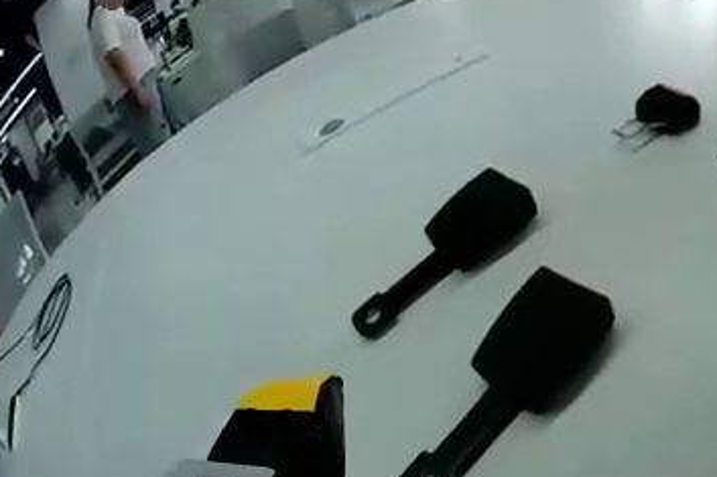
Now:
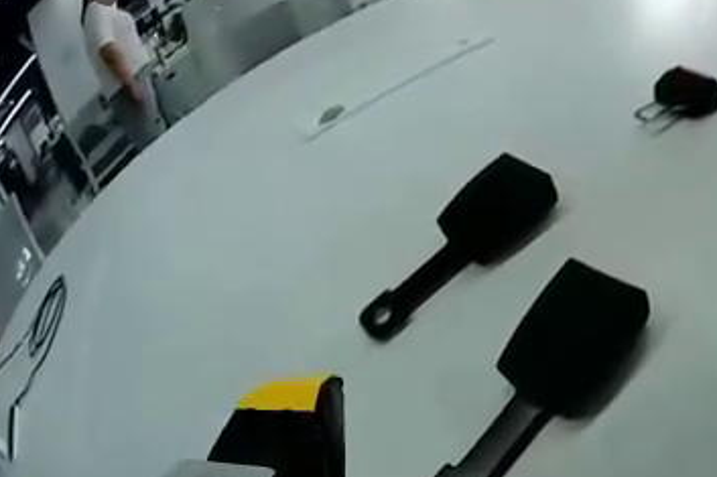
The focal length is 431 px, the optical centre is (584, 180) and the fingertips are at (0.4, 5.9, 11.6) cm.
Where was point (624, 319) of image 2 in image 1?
[590, 323]
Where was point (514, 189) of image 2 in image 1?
[496, 202]
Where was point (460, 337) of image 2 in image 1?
[440, 337]
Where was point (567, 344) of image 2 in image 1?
[533, 344]
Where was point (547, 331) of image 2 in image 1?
[518, 333]
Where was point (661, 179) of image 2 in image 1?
[636, 193]
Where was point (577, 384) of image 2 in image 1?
[545, 382]
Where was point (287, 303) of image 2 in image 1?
[286, 305]
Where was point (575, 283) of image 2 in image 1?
[545, 289]
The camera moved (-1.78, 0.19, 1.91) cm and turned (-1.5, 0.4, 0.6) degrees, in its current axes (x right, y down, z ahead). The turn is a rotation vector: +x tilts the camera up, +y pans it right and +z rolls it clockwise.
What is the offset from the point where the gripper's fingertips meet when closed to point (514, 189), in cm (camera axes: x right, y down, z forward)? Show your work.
Match in image 1: (496, 202)
Lens distortion: small
Corrected for the turn = (496, 202) rotated by (1.5, -0.4, -0.6) degrees = (493, 192)
Shift in x = 493 − 514 = -21 px
Pixels from centre = 493 − 584 = -91 px
Depth = (focal length × move right − pixels from centre × move ahead) ÷ shift = (431 × (-1.78) − (-91) × 1.91) ÷ (-21) = (-767.18 − (-173.81)) ÷ (-21) = -593.37 ÷ (-21) = 28.3 cm
Right of the camera = (x − centre x) × depth ÷ focal length = (514 − 584) × 28.3 ÷ 431 = -4.6 cm
Down from the camera = (y − centre y) × depth ÷ focal length = (189 − 180) × 28.3 ÷ 431 = 0.6 cm
From the fingertips = (right, down, depth) − fingertips = (-4.6, 0.6, 28.3) − (0.4, 5.9, 11.6) = (-5.0, -5.3, 16.7) cm
Would closing now pinch that exact spot? no
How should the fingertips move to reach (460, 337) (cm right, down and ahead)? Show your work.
Match in image 1: (440, 337)
Lens distortion: too large to triangulate
Depth by eye ≈ 23.0 cm
Right of the camera ≈ -7.2 cm
Down from the camera ≈ 9.1 cm
From the fingertips = (right, down, depth) − fingertips = (-7.2, 9.1, 23.0) − (0.4, 5.9, 11.6) = (-7.6, 3.2, 11.4) cm
Would closing now pinch that exact spot? no
